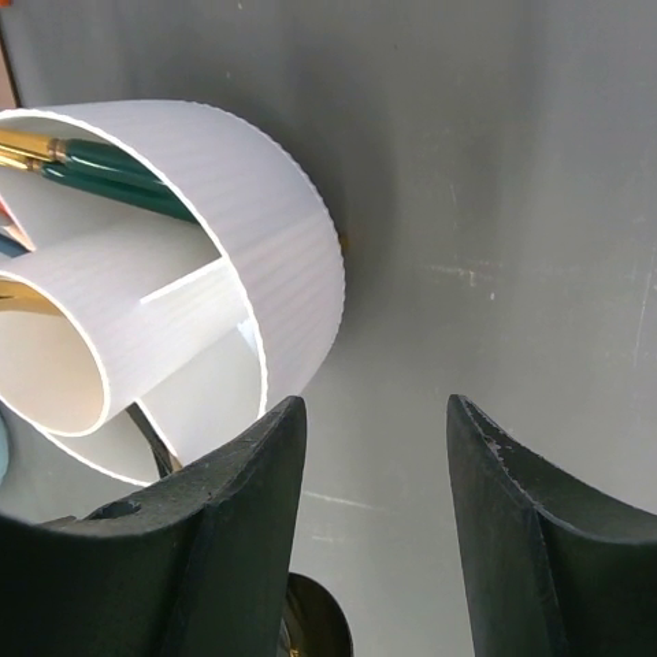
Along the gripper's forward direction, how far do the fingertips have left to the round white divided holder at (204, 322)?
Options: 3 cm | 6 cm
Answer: 6 cm
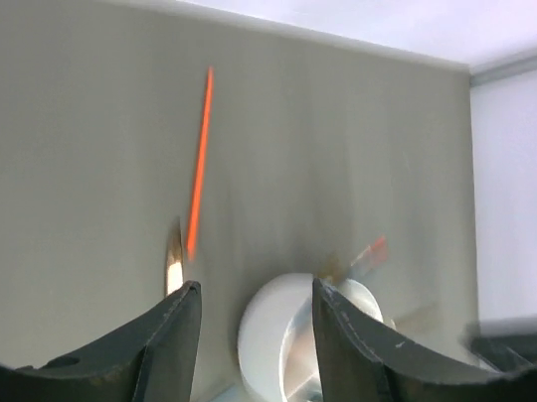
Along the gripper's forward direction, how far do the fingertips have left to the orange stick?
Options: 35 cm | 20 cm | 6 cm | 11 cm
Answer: 20 cm
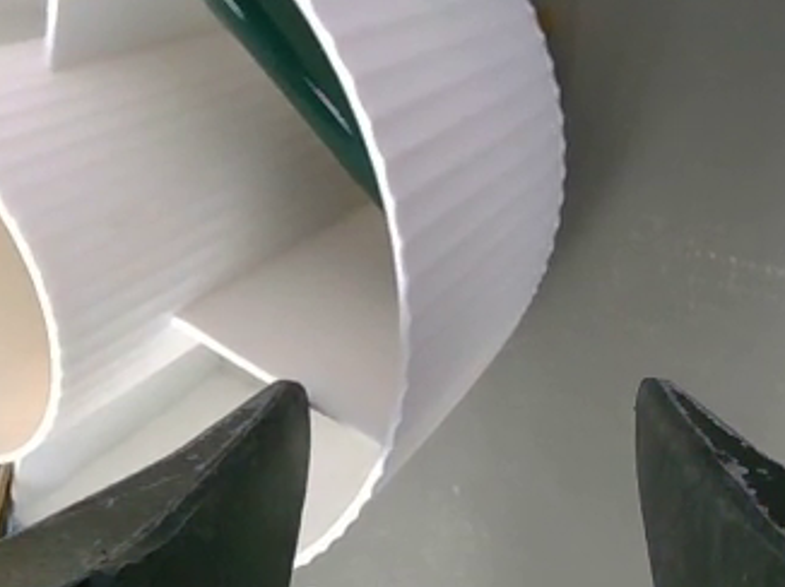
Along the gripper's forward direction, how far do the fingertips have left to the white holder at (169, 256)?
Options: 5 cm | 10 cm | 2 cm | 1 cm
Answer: 2 cm
